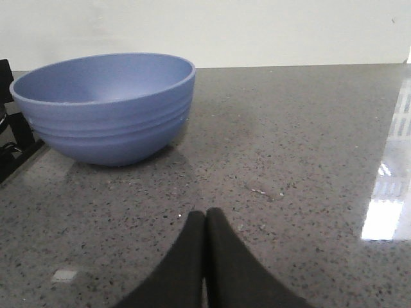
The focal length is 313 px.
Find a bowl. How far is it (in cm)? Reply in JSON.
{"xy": [106, 106], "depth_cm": 20.9}
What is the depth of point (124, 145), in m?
0.23
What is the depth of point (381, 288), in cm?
16.5
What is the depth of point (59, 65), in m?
0.31
